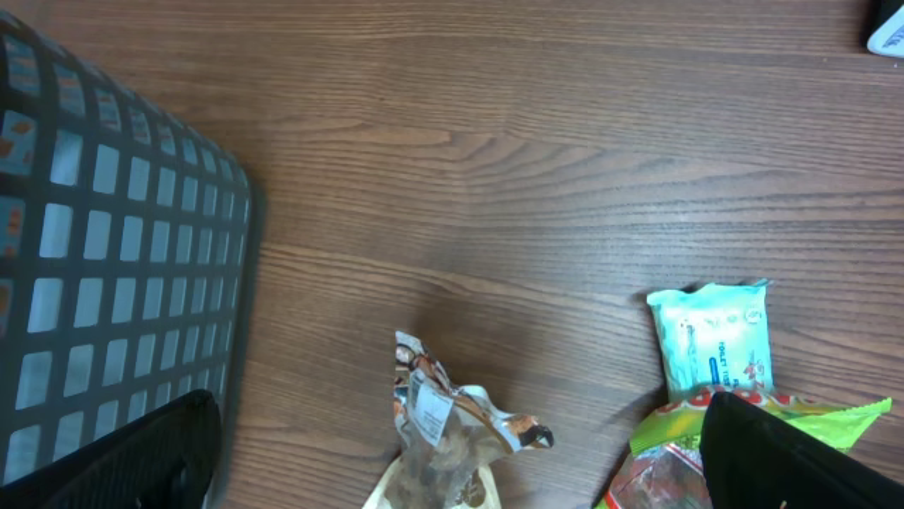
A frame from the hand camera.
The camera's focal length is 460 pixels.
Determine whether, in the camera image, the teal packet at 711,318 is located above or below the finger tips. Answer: above
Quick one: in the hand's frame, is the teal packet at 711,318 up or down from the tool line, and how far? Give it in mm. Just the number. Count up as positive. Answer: -111
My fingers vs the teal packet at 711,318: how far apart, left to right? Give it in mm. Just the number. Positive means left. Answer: -183
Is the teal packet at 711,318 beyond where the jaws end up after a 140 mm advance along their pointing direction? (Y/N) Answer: Y
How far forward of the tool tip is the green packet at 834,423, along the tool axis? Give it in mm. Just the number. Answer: 126
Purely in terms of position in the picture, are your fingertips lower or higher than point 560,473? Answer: higher
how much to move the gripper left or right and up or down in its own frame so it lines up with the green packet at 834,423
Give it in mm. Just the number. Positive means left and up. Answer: (-223, -133)
